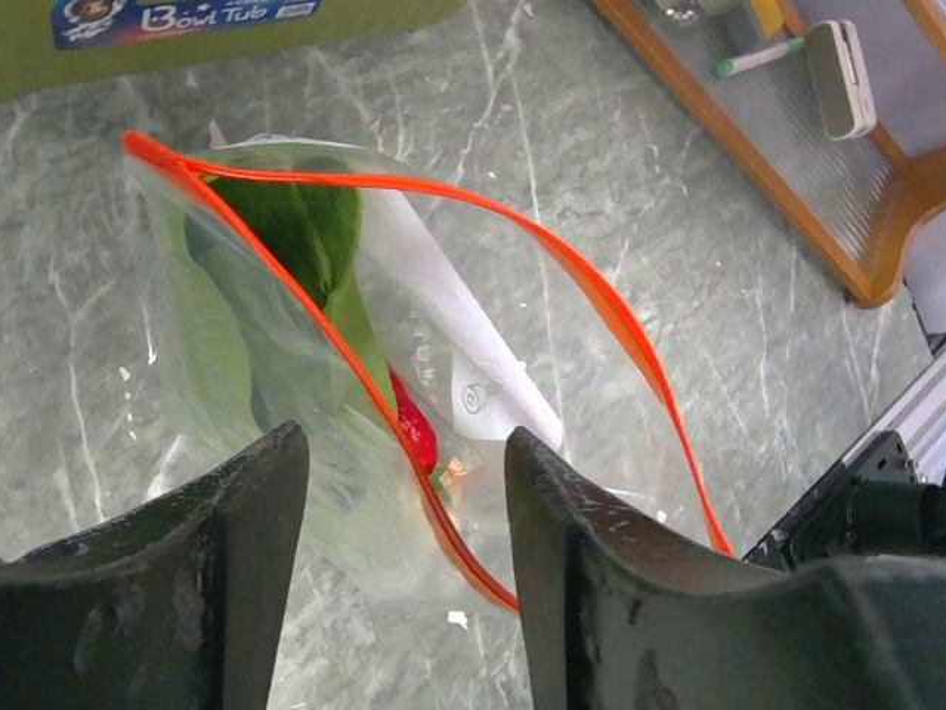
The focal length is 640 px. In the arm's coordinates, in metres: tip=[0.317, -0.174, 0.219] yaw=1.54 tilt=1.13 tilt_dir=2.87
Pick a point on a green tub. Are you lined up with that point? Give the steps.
Green tub: at (27, 45)
Spot straight below the gripper: (241, 456)
Error right in the image ≈ -0.109 m
Error up in the image ≈ 0.166 m
Image right, in the arm's axes = (cos(yaw), sin(yaw)) = (cos(1.54), sin(1.54)) = (0.031, 1.000)
Image up, in the arm's axes = (-sin(yaw), cos(yaw)) = (-1.000, 0.031)
Move = error right * image right + error up * image up = -0.109 * (0.031, 1.000) + 0.166 * (-1.000, 0.031) = (-0.169, -0.104) m
Goal = tip + move = (0.317, -0.174) + (-0.169, -0.104) = (0.148, -0.278) m
Distance to move = sqrt((-0.169)^2 + (-0.104)^2) = 0.198 m
Lined up (within 0.02 m)? 0.198 >= 0.02, so no
